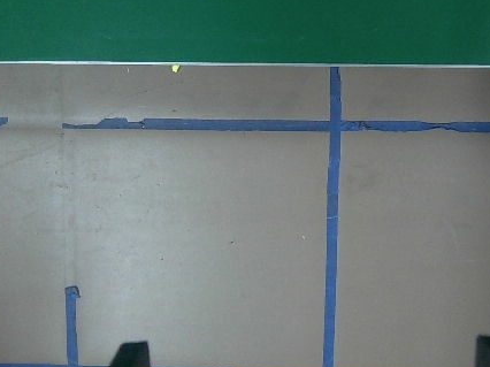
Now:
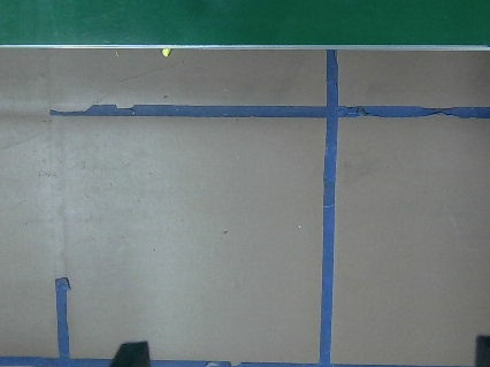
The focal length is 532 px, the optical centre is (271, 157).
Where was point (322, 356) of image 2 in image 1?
[326, 364]
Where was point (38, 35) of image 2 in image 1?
[54, 51]
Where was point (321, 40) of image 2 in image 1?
[323, 59]
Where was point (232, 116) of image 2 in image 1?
[239, 130]
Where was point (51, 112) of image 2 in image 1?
[63, 125]
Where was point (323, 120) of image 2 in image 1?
[327, 134]
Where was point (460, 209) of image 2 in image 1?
[460, 221]
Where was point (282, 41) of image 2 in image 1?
[288, 58]
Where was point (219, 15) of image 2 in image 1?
[227, 33]
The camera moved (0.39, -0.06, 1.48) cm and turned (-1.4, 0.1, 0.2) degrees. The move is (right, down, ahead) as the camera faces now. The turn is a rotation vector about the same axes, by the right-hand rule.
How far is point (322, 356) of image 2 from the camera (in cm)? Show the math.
Match in image 1: (326, 364)
Lens distortion: small
Corrected for the turn = (326, 364) rotated by (1.4, -0.1, -0.2) degrees = (325, 349)
Parallax in y = 349 − 356 = -7 px, too small to triangulate
Depth ≈ 50.0 cm
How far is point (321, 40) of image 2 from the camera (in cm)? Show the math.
Match in image 1: (323, 59)
Lens distortion: small
Corrected for the turn = (323, 59) rotated by (1.4, -0.1, -0.2) degrees = (322, 45)
Parallax in y = 45 − 40 = 5 px, too small to triangulate
Depth ≈ 38.5 cm
